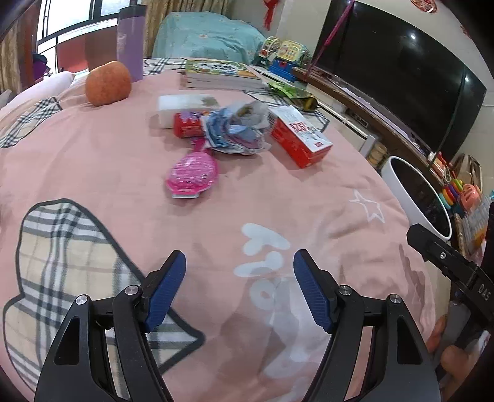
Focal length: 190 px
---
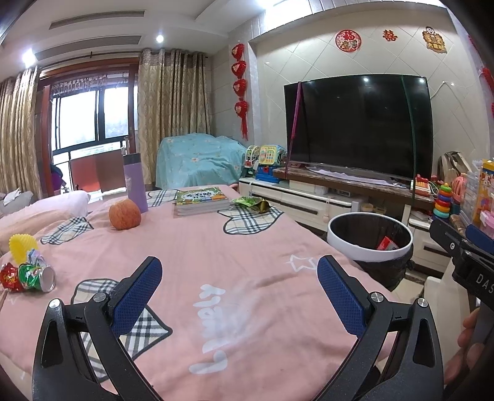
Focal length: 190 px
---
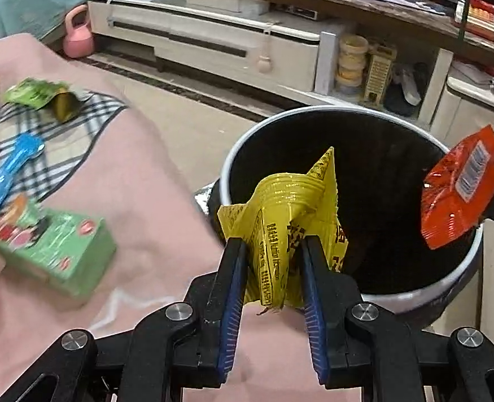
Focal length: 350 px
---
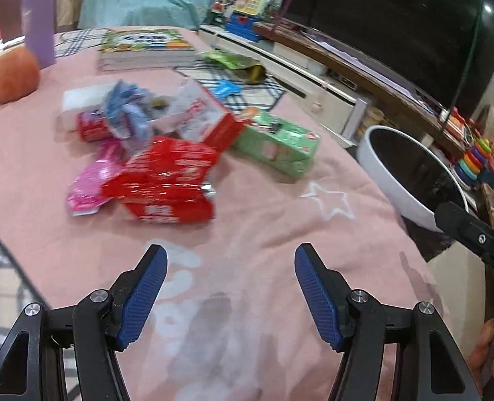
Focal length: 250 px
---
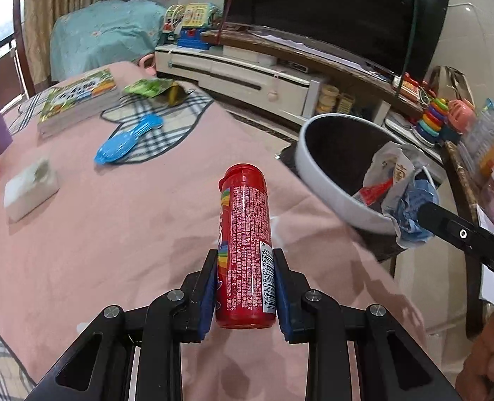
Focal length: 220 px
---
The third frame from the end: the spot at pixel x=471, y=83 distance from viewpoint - 0.811 m
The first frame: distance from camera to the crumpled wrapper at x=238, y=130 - 0.171 m
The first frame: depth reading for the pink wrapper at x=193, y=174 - 0.154 m
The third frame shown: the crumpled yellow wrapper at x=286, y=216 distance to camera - 0.115 m
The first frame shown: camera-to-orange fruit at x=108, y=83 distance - 0.216 m
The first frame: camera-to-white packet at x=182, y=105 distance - 0.207 m
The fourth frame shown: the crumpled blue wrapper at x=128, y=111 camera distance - 0.172 m
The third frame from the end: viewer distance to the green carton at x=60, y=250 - 0.192 m
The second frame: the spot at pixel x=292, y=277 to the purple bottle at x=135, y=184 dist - 0.518 m
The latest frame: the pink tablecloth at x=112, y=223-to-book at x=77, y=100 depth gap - 0.087 m
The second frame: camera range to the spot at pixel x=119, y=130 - 3.169 m
